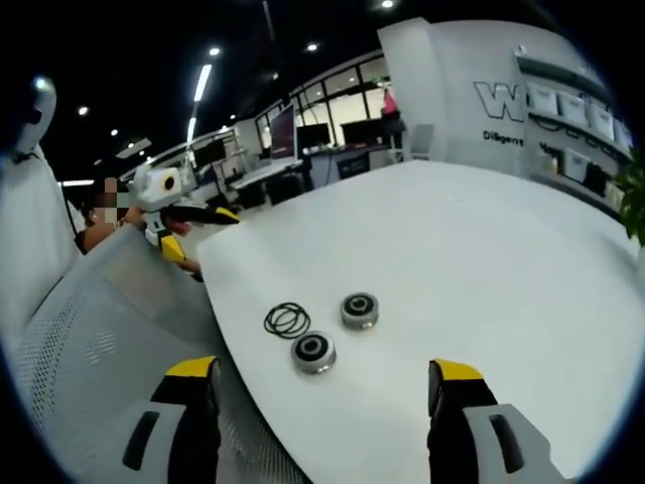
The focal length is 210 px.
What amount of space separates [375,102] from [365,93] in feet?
0.84

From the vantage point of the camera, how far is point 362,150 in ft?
6.75

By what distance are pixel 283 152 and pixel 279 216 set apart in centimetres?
39.4

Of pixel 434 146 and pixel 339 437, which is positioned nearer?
pixel 339 437

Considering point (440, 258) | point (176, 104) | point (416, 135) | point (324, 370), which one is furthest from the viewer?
point (176, 104)

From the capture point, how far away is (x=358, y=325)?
0.697 ft

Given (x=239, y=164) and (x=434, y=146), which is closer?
(x=434, y=146)

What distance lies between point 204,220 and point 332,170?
194.8cm

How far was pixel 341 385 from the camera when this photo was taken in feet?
0.54

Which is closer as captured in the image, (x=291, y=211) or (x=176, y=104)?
(x=291, y=211)

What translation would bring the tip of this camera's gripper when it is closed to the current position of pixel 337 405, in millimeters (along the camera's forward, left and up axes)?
(21, -6, -65)

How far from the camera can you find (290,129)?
699 millimetres

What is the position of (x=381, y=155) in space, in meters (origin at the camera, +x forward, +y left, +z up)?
(2.227, -0.652, 1.147)

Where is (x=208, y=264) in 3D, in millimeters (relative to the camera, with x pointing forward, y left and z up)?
(415, 255, -22)

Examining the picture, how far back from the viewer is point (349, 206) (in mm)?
542

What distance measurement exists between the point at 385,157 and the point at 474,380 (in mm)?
2575

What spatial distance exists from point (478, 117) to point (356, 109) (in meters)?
2.11

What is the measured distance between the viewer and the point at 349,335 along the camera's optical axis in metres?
0.21

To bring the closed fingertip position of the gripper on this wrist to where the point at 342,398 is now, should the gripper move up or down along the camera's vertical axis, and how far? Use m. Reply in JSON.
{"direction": "down", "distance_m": 0.061}

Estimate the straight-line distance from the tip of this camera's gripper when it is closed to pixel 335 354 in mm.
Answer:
70

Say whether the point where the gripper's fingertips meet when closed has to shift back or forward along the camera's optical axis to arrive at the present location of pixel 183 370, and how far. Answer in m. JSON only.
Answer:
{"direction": "back", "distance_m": 0.051}

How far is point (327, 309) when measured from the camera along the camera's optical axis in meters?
0.25

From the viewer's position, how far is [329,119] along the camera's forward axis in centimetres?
342.9

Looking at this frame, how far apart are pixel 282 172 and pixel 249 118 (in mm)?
4887

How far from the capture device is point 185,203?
0.30m

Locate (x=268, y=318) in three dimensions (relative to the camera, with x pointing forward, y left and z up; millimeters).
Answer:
(253, 71, -80)

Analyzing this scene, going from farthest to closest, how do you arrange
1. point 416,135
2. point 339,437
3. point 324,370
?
point 416,135
point 324,370
point 339,437
